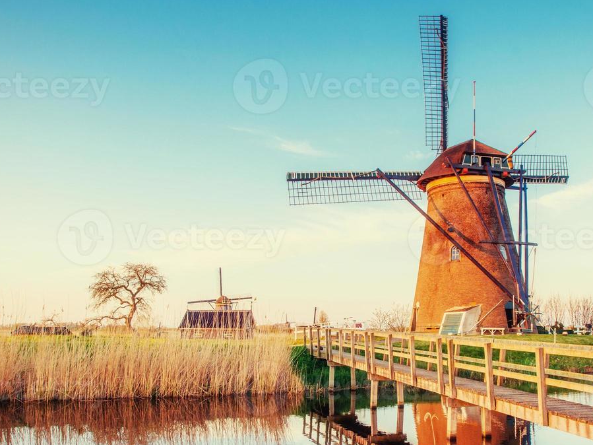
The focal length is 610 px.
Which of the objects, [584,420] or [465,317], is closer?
[584,420]

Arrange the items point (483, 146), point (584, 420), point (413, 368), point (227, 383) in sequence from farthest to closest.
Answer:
point (483, 146) → point (227, 383) → point (413, 368) → point (584, 420)

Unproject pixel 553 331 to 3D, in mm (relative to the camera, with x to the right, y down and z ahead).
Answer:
(9033, 3809, 20913)

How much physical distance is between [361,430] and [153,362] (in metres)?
5.51

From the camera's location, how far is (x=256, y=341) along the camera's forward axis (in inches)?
656

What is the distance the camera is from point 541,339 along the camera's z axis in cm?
1707

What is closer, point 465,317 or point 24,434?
point 24,434

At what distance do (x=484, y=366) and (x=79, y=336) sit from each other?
12774 millimetres

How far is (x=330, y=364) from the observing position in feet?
55.7

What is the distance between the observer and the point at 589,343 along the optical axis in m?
20.7

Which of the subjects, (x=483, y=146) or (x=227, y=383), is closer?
(x=227, y=383)

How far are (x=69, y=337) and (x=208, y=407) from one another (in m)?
5.55

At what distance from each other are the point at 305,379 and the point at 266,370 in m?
2.11

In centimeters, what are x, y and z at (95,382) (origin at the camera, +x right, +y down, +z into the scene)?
(-479, 385, 1474)

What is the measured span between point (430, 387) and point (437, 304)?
926cm

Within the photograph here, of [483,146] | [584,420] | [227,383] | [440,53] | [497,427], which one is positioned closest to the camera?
[584,420]

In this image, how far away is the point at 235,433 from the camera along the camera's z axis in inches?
466

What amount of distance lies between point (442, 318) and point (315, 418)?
23.0 ft

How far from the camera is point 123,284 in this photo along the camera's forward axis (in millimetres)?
40296

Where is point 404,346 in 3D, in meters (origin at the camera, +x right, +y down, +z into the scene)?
(3.58, 4.11, 20.00)

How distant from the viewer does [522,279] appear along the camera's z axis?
62.9ft

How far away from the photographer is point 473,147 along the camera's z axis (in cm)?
2011

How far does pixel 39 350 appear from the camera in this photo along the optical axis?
14745mm
